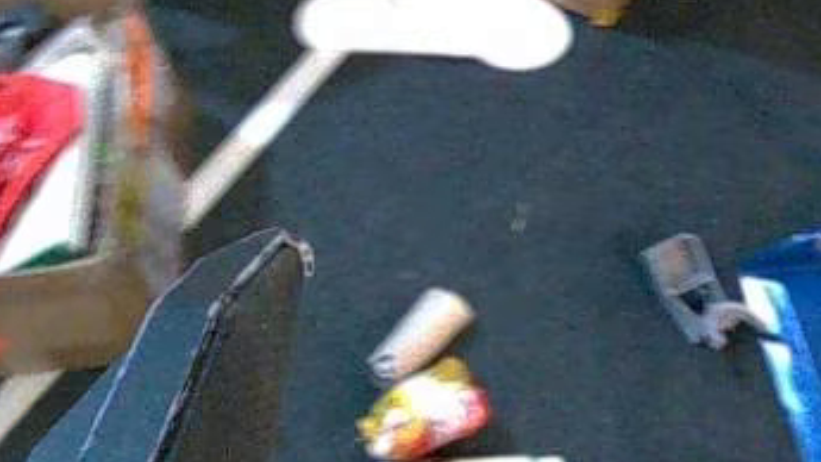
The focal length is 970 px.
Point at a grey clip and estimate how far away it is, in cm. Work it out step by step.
Position in the image: (681, 279)
Endpoints: (659, 242), (727, 336)
Size in the image = √((727 - 659)² + (336 - 242)²) = 116 px
Physical size ≈ 10.3 cm
Distance from the camera = focal length × physical size / size in the image = 970 × 10.3 / 116 = 86.1 cm
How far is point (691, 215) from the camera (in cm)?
93.9
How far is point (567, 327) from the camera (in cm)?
86.7
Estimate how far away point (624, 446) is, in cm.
80.6
